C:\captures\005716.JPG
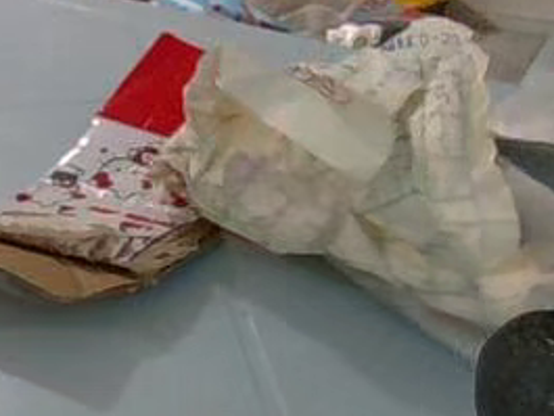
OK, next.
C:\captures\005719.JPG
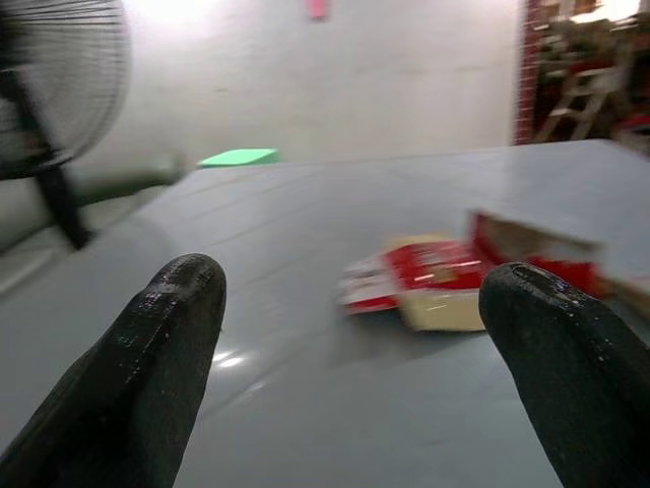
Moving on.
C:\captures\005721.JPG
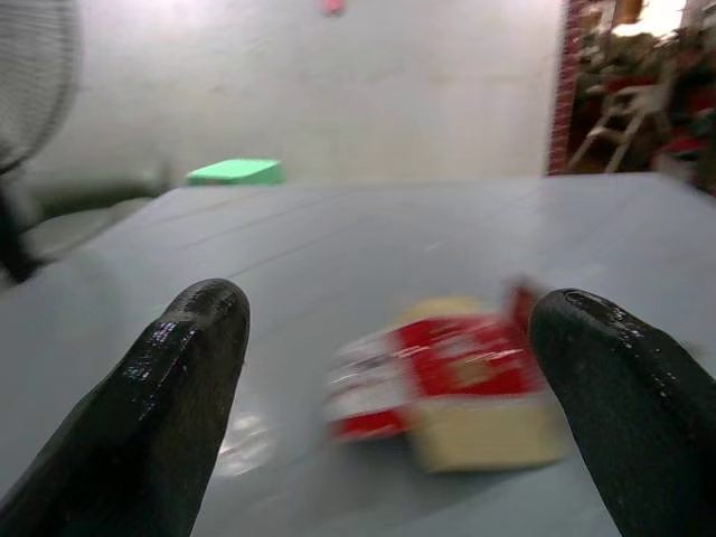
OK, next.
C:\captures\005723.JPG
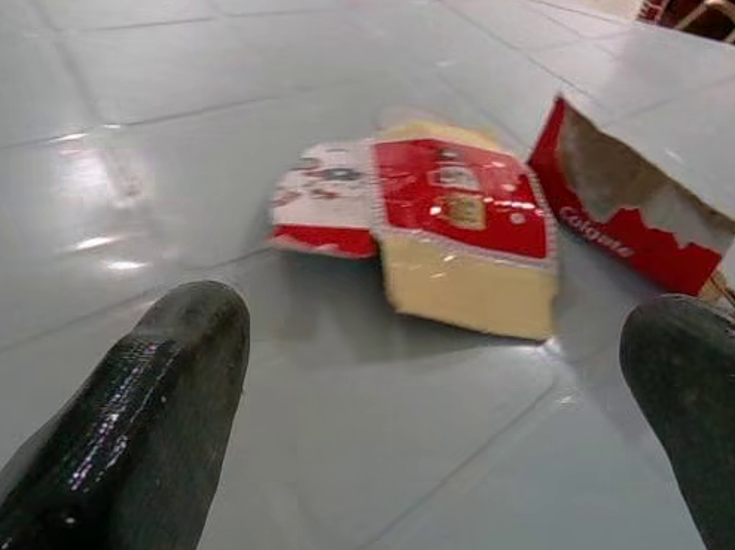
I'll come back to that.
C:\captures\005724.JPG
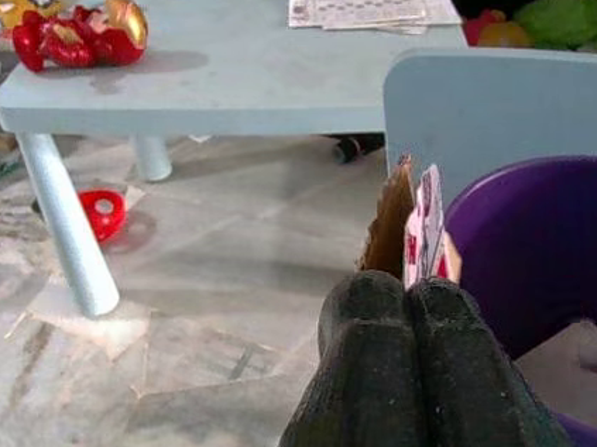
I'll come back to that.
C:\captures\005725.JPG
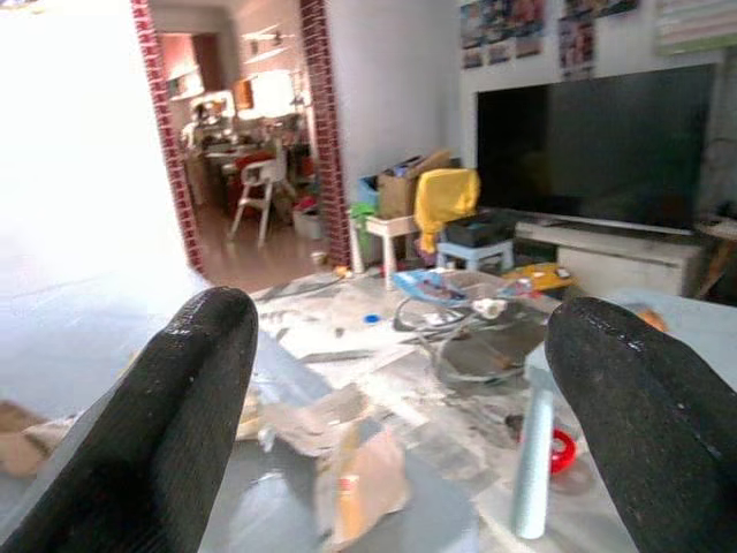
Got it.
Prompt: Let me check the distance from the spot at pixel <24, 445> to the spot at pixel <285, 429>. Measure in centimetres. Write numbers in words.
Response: Twenty-one centimetres

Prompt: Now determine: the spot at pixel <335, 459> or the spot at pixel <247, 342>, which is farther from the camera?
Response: The spot at pixel <335, 459>

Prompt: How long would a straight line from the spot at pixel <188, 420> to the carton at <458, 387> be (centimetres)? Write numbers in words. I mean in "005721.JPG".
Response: Twenty centimetres

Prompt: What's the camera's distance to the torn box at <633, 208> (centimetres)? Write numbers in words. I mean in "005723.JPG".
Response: Twenty-five centimetres

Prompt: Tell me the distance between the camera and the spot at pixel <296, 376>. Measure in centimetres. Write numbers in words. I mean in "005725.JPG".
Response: Forty-seven centimetres

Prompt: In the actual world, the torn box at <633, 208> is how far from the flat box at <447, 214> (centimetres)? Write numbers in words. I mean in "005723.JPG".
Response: Eight centimetres

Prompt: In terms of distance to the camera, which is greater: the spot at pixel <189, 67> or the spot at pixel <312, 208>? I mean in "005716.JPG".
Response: The spot at pixel <189, 67>

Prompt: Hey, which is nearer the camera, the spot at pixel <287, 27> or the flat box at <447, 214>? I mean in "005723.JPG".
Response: The flat box at <447, 214>

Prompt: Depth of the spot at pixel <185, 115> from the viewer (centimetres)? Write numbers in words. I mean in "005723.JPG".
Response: Twenty-nine centimetres

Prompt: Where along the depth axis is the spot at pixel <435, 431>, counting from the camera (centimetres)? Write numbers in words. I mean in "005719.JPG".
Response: Twenty-two centimetres

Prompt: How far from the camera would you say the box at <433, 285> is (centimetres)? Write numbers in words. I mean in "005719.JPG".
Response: Thirty-two centimetres

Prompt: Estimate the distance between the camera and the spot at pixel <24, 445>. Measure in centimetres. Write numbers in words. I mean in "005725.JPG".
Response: Thirty-seven centimetres

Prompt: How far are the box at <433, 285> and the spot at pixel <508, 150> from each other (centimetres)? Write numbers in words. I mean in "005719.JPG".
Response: Sixty-seven centimetres

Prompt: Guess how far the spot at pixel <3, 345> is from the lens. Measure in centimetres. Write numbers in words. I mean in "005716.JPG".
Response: Twenty-five centimetres

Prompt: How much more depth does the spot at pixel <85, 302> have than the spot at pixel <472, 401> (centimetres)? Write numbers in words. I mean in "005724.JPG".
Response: One hundred seven centimetres

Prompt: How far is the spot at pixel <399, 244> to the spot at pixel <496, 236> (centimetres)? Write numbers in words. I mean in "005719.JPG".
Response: Ten centimetres

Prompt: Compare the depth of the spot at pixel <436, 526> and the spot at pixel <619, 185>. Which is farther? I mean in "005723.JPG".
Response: The spot at pixel <619, 185>

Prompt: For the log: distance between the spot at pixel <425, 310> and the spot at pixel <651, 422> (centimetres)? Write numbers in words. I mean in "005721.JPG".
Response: Twenty-seven centimetres

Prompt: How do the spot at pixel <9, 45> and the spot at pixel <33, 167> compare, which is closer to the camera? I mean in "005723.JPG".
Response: The spot at pixel <33, 167>

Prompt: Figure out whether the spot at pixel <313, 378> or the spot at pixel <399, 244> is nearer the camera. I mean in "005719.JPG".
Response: The spot at pixel <313, 378>

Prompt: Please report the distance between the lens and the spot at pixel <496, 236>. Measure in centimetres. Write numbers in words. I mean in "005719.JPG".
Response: Thirty-five centimetres

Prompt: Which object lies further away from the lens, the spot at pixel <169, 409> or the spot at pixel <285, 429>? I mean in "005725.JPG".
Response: The spot at pixel <285, 429>

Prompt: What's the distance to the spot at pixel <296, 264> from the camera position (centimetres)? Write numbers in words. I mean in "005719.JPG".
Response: Forty-one centimetres

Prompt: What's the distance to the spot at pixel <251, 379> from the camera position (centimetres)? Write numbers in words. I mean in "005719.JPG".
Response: Twenty-seven centimetres

